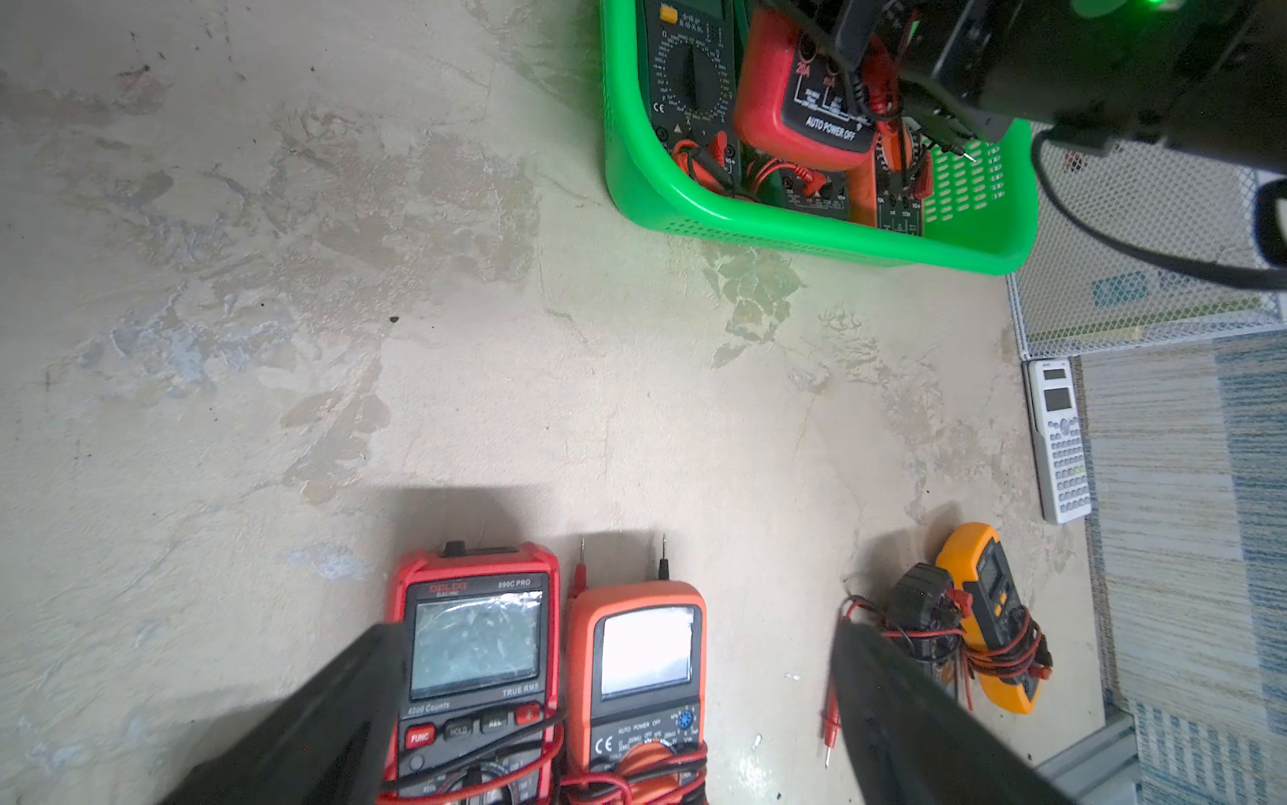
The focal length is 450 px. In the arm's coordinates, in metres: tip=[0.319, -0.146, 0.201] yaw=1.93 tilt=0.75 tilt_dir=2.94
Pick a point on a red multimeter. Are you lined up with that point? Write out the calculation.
Red multimeter: at (476, 602)
Spot straight below the gripper: (482, 531)
Error right in the image ≈ -0.009 m
Error up in the image ≈ -0.024 m
Image right, in the arm's axes = (cos(yaw), sin(yaw)) = (cos(1.93), sin(1.93)) = (-0.352, 0.936)
Image up, in the arm's axes = (-sin(yaw), cos(yaw)) = (-0.936, -0.352)
Move = error right * image right + error up * image up = -0.009 * (-0.352, 0.936) + (-0.024) * (-0.936, -0.352) = (0.026, 0.000) m
Goal = tip + move = (0.319, -0.146) + (0.026, 0.000) = (0.345, -0.146) m
Distance to move = sqrt(0.026^2 + 0.000^2) = 0.026 m
Lined up (within 0.02 m)? 0.026 >= 0.02, so no
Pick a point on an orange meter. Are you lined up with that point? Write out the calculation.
Orange meter: at (637, 627)
Spot straight below the gripper: (482, 531)
Error right in the image ≈ 0.075 m
Error up in the image ≈ -0.047 m
Image right, in the arm's axes = (cos(yaw), sin(yaw)) = (cos(1.93), sin(1.93)) = (-0.352, 0.936)
Image up, in the arm's axes = (-sin(yaw), cos(yaw)) = (-0.936, -0.352)
Move = error right * image right + error up * image up = 0.075 * (-0.352, 0.936) + (-0.047) * (-0.936, -0.352) = (0.018, 0.087) m
Goal = tip + move = (0.319, -0.146) + (0.018, 0.087) = (0.337, -0.059) m
Distance to move = sqrt(0.018^2 + 0.087^2) = 0.089 m
Lined up (within 0.02 m)? 0.089 >= 0.02, so no
